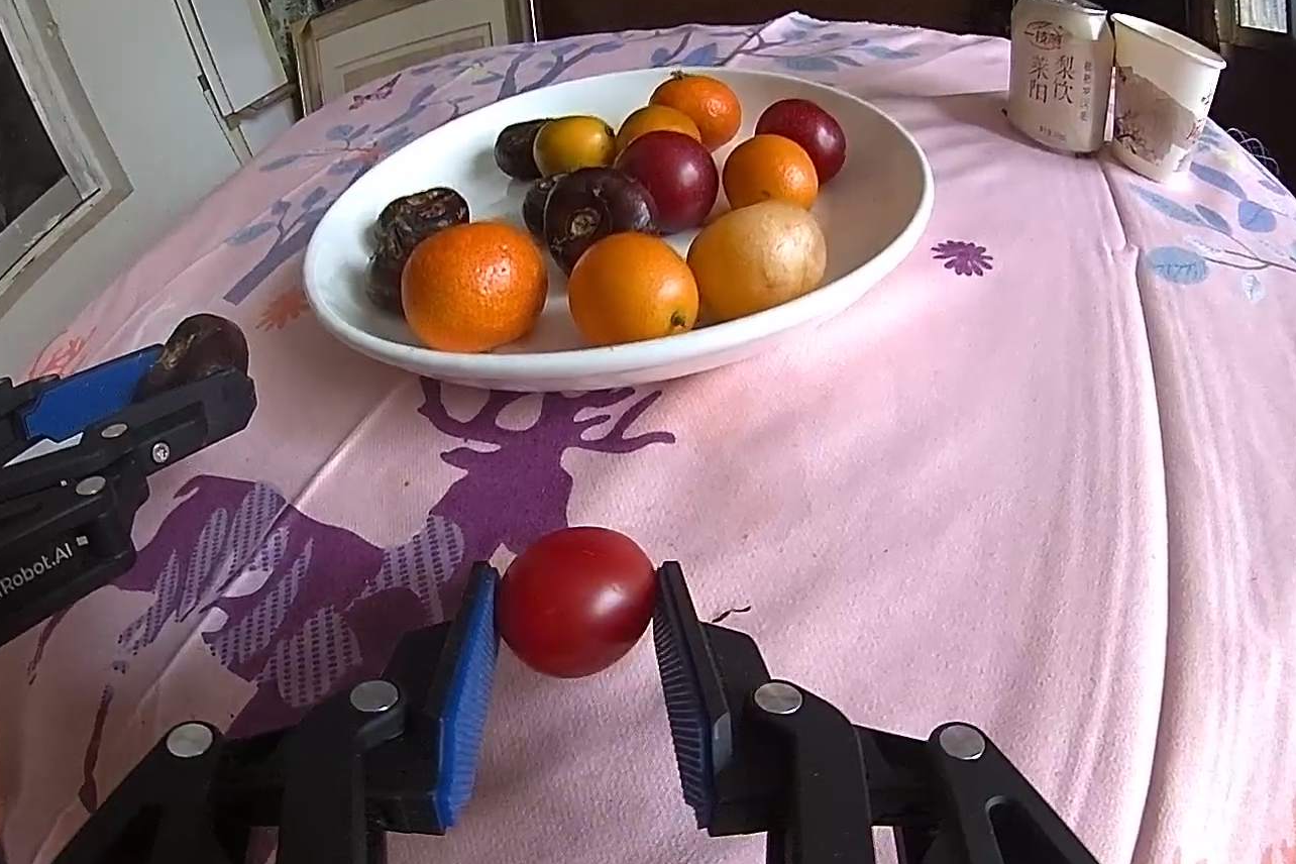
For the red cherry tomato, the width is 32 mm.
The red cherry tomato lies at roughly 109 mm from the camera.
